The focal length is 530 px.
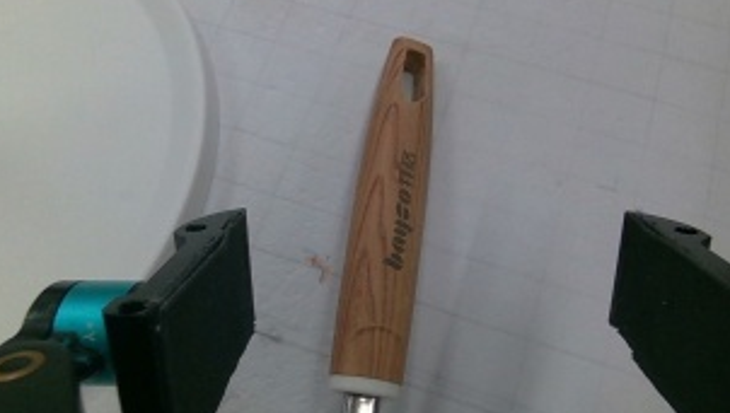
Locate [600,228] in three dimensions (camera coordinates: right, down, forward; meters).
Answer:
(0.080, 0.007, 0.175)

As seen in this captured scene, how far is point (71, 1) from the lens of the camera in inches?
8.09

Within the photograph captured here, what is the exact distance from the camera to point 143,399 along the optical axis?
6.9 cm

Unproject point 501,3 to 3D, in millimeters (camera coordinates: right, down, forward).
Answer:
(54, -81, 208)

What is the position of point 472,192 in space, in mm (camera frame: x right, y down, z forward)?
(37, -5, 182)

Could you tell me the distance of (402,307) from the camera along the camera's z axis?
0.15 meters

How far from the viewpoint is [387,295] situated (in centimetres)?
14.9

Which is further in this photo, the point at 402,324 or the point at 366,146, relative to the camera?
the point at 366,146

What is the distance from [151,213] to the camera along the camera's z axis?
174mm

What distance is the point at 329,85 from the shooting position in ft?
0.65

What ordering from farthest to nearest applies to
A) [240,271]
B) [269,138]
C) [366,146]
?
1. [269,138]
2. [366,146]
3. [240,271]

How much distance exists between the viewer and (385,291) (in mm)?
149

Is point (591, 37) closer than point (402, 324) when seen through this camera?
No

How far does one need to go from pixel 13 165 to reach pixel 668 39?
24.3 cm

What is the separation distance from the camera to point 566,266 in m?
0.17

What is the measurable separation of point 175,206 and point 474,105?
11.1cm

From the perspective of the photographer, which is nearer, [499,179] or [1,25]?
[499,179]

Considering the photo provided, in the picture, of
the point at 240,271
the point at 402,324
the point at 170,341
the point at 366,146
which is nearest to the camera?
the point at 170,341

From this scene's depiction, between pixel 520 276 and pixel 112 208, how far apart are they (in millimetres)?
136

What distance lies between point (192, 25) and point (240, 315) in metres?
0.14

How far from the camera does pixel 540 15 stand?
205mm

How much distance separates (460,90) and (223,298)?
13.7 cm

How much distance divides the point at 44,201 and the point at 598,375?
18.8 cm
